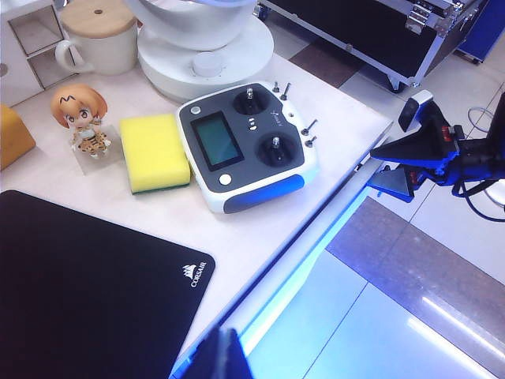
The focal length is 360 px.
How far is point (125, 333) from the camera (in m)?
0.350
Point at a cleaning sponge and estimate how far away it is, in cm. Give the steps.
Position in the image: (156, 162)
Opposite edges: (125, 157), (182, 146)
Size in the image = sqrt((182 - 125)**2 + (157 - 146)**2) = 58 px
Real size ~ 6.8 cm
Depth = focal length * real size / size in the image = 360 * 6.8 / 58 = 42.2 cm
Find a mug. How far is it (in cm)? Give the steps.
Position in the image: (109, 55)
Opposite edges: (55, 58), (136, 47)
Size in the image = sqrt((136 - 55)**2 + (58 - 47)**2) = 82 px
Real size ~ 11.2 cm
Depth = focal length * real size / size in the image = 360 * 11.2 / 82 = 49.2 cm
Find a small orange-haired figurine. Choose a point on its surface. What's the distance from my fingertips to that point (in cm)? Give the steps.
Where the fingertips would meet: pixel (224, 334), depth ~ 9.5 cm
Small orange-haired figurine: pixel (77, 106), depth ~ 39.9 cm
Forward = object depth - fingertip depth = 39.9 - 9.5 = 30.4 cm
Right of the fingertips ~ -19.2 cm
Down from the fingertips ~ -13.0 cm
Distance = sqrt(forward**2 + right**2 + down**2) = sqrt(30.4**2 + (-19.2)**2 + (-13.0)**2) = 38.2 cm
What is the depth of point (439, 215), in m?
1.401
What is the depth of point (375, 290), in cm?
120.3
